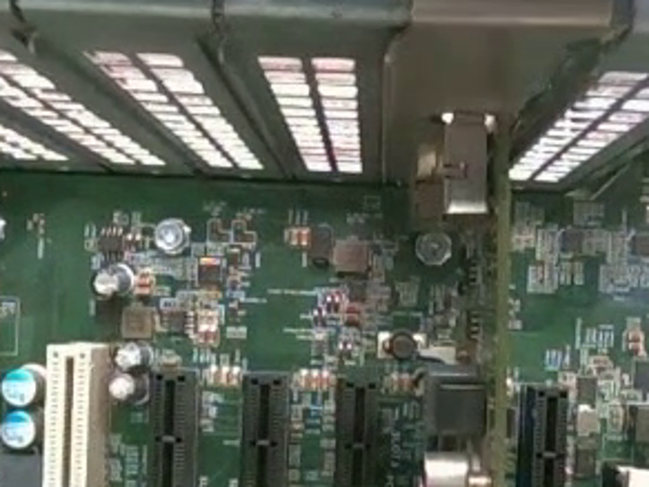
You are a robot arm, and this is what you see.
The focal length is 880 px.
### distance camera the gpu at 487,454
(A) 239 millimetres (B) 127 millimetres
B

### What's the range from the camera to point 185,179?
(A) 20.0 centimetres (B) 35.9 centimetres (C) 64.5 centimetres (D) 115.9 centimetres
A

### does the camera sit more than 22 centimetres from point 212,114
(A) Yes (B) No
B

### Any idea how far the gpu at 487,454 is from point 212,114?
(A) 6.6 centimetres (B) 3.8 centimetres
A

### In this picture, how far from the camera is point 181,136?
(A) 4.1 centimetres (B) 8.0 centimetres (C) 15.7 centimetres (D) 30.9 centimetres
C

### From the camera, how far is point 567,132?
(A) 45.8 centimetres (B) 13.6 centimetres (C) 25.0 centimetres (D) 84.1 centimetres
B

